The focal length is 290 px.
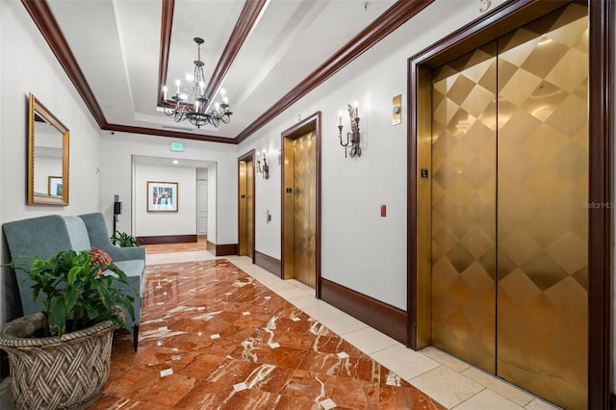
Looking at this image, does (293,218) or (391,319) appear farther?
(293,218)

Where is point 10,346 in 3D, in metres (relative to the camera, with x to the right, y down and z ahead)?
(-1.72, 0.82, 1.70)

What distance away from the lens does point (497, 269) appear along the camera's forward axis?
89.2 inches

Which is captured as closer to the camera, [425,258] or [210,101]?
[425,258]

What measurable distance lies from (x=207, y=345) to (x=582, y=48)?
3.61m

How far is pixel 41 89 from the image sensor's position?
3047mm

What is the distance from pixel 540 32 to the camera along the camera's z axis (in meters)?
2.02

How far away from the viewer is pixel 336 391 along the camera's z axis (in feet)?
6.77

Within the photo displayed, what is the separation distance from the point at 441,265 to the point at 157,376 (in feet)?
8.28

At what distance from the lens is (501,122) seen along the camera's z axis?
88.2 inches

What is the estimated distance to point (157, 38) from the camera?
3.69 meters

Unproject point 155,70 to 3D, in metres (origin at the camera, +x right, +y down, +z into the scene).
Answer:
(-2.37, -2.08, 4.57)

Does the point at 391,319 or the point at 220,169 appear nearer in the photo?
the point at 391,319

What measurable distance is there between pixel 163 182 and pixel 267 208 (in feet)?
21.4

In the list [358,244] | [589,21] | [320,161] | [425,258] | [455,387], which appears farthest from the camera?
[320,161]

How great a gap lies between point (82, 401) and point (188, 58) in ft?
13.7

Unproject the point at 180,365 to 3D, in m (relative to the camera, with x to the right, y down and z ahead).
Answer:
(-1.05, 1.31, 2.41)

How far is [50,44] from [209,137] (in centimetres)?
451

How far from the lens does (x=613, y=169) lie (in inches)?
62.1

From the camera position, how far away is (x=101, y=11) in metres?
2.83

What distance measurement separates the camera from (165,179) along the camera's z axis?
10.7 metres

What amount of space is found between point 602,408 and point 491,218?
123 centimetres

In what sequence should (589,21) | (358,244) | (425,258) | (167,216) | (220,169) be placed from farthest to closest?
(167,216), (220,169), (358,244), (425,258), (589,21)
